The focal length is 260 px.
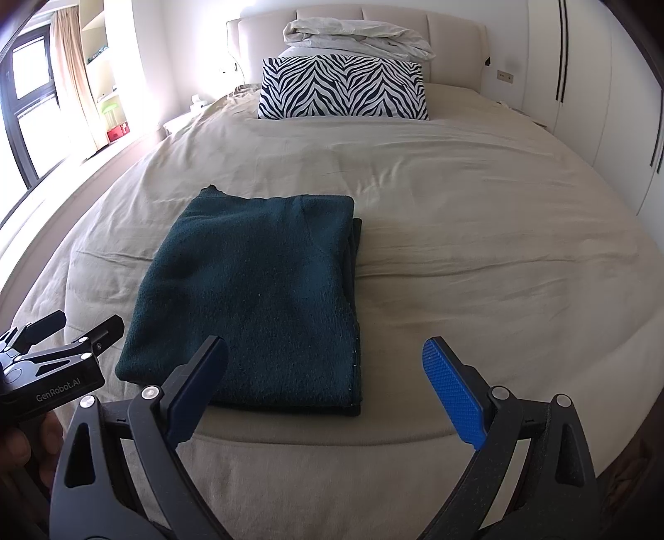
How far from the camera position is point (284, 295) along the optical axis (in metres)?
0.254

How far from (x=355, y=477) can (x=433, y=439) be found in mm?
70

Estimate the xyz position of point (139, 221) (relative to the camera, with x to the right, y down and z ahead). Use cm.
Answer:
(-35.6, -8.9, 39.2)

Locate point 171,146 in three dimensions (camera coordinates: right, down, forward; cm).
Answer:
(-53.3, -42.4, 70.0)

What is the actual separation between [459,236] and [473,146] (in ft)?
1.421

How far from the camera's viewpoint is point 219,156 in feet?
1.862

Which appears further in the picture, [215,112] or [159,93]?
[159,93]

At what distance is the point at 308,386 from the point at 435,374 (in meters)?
0.130

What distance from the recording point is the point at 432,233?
1.062 ft

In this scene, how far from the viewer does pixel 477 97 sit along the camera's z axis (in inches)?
46.07

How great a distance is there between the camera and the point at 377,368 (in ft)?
0.689

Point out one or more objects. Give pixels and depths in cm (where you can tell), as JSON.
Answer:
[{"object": "zebra-print pillow", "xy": [342, 89], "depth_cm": 75.3}, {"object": "folded white duvet", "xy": [356, 35]}]

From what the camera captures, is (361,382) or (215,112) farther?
(215,112)

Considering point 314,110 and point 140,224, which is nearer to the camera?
point 140,224

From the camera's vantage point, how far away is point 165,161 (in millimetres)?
595

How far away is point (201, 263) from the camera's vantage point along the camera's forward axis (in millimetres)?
276

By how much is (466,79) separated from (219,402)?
2370 mm

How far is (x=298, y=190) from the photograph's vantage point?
412mm
